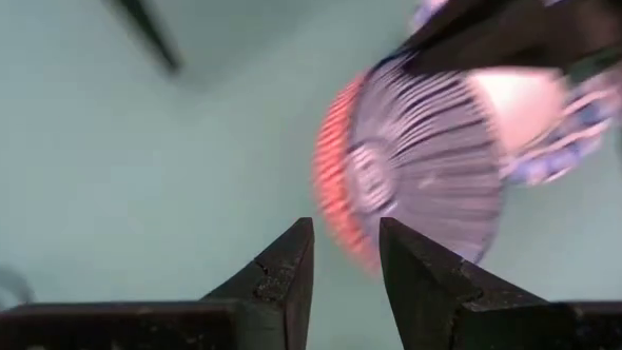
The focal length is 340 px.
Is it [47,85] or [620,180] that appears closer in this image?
[47,85]

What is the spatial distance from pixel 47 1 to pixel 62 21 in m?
0.018

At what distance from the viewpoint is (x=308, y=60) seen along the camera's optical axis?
0.305 m

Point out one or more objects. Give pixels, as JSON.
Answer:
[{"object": "bowl", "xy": [419, 171]}]

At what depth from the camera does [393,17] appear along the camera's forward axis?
1.050 ft

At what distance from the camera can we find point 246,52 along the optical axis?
0.294m

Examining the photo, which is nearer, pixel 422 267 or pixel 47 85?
pixel 422 267

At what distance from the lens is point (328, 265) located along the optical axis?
0.293 m

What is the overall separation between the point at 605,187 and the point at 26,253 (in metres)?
0.540

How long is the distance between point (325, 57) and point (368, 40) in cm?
4.5

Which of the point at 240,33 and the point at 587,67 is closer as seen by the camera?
the point at 587,67

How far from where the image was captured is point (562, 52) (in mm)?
146

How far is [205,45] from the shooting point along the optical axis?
0.944 feet

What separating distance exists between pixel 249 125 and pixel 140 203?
106 millimetres

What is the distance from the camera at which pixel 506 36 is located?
15.3 centimetres

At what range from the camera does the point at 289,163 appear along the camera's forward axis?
295mm

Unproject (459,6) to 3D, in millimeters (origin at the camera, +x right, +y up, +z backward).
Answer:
(71, 81, -161)

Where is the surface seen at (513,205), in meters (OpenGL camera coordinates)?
(0.204, -0.030, -0.338)
